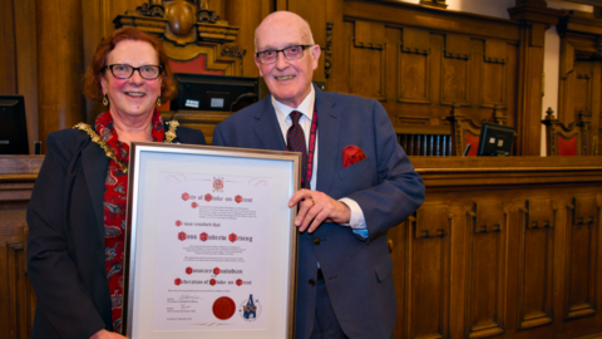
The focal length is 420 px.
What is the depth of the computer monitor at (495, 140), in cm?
359.0
